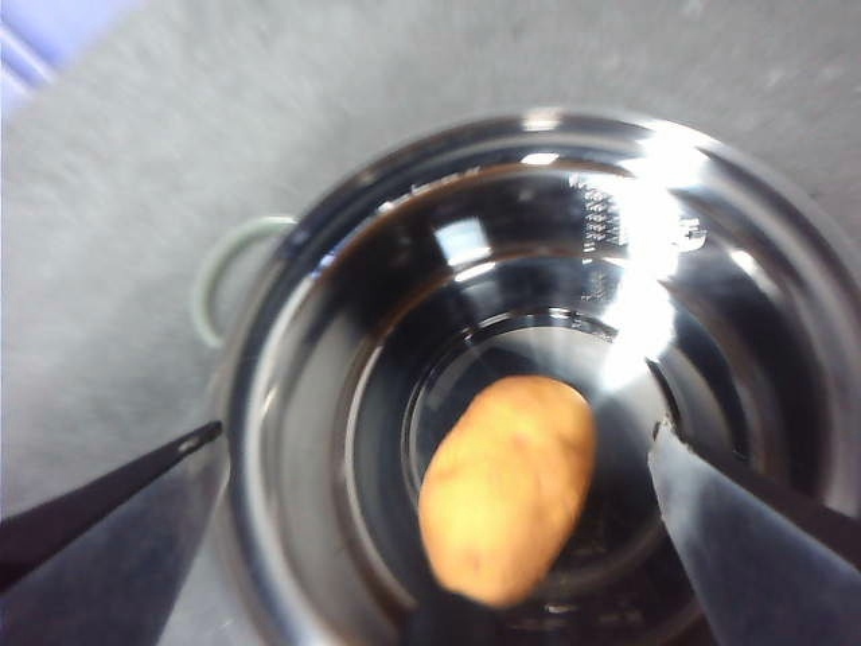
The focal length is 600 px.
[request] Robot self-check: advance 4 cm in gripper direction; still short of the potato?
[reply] yes
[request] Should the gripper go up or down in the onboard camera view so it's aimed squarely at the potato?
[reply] It has to go down to point at the potato.
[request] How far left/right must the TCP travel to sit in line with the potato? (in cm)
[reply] Estimate: 2.6 cm to the right.
